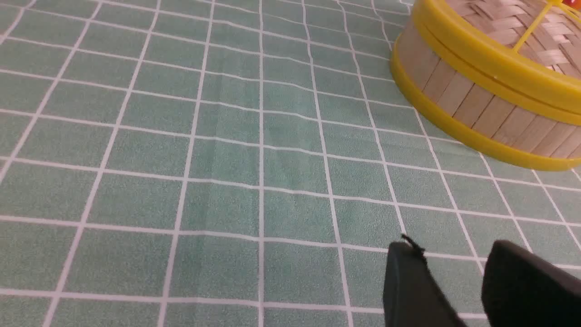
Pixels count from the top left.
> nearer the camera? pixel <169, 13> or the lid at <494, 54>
lid at <494, 54>
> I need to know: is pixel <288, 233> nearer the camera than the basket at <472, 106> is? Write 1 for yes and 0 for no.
1
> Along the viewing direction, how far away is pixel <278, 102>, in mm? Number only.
327
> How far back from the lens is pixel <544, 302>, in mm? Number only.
89
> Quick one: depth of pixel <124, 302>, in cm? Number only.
19.1
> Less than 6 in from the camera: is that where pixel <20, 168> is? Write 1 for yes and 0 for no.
0
